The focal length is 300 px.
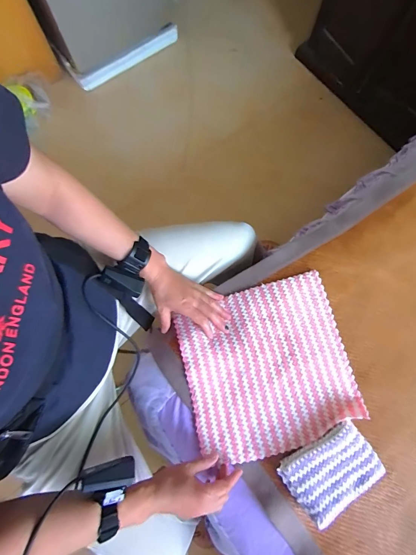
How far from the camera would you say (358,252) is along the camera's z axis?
0.62m

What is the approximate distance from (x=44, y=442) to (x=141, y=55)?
1.51 metres

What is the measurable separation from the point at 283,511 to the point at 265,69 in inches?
61.63

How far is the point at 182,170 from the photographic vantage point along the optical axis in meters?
1.35

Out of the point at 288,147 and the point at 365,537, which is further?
the point at 288,147

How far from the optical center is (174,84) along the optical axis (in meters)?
1.42

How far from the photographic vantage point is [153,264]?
0.54m

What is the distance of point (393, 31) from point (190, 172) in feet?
2.99

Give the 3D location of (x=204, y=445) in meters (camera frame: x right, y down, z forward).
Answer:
(-0.006, 0.294, 0.525)

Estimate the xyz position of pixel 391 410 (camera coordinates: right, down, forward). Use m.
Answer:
(0.329, 0.239, 0.541)

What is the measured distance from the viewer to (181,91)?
142.0 cm

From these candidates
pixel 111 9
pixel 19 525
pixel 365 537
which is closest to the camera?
pixel 19 525

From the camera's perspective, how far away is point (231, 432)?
0.53m

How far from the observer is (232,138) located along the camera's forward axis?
52.96 inches

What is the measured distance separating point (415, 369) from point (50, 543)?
630mm

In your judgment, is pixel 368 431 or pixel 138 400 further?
pixel 138 400

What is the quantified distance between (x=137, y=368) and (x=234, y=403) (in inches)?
7.75

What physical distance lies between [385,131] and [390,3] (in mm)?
429

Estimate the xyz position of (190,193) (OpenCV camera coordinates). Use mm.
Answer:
(-73, -360, 1287)

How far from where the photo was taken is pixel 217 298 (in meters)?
0.60

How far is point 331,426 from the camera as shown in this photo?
0.52 meters

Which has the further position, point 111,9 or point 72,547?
point 111,9

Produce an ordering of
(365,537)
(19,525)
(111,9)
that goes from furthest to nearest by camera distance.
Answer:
(111,9), (365,537), (19,525)
